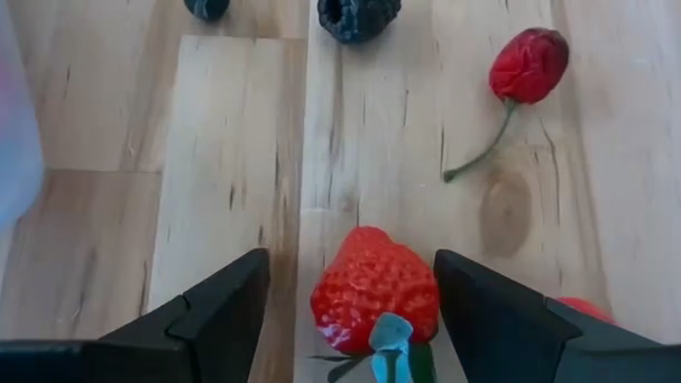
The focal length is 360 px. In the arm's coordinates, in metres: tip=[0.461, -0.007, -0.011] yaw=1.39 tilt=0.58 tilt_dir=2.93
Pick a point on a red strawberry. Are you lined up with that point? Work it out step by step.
Red strawberry: at (373, 289)
Spot straight below the gripper: (358, 268)
Error right in the picture ≈ 0.001 m
Error up in the picture ≈ -0.006 m
Picture right, in the arm's axes = (cos(yaw), sin(yaw)) = (cos(1.39), sin(1.39)) = (0.180, 0.984)
Picture up, in the arm's axes = (-sin(yaw), cos(yaw)) = (-0.984, 0.180)
Move = error right * picture right + error up * picture up = 0.001 * (0.180, 0.984) + (-0.006) * (-0.984, 0.180) = (0.006, 0.000) m
Target = tip + move = (0.461, -0.007) + (0.006, 0.000) = (0.467, -0.007) m
Distance to move = sqrt(0.006^2 + 0.000^2) = 0.006 m
Lined up (within 0.02 m)? 0.006 < 0.02, so yes
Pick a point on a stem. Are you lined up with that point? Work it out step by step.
Stem: at (509, 120)
Spot straight below the gripper: (358, 268)
Error right in the picture ≈ 0.053 m
Error up in the picture ≈ 0.049 m
Picture right, in the arm's axes = (cos(yaw), sin(yaw)) = (cos(1.39), sin(1.39)) = (0.180, 0.984)
Picture up, in the arm's axes = (-sin(yaw), cos(yaw)) = (-0.984, 0.180)
Move = error right * picture right + error up * picture up = 0.053 * (0.180, 0.984) + 0.049 * (-0.984, 0.180) = (-0.039, 0.061) m
Target = tip + move = (0.461, -0.007) + (-0.039, 0.061) = (0.422, 0.054) m
Distance to move = sqrt((-0.039)^2 + 0.061^2) = 0.072 m
Lined up (within 0.02 m)? 0.072 >= 0.02, so no
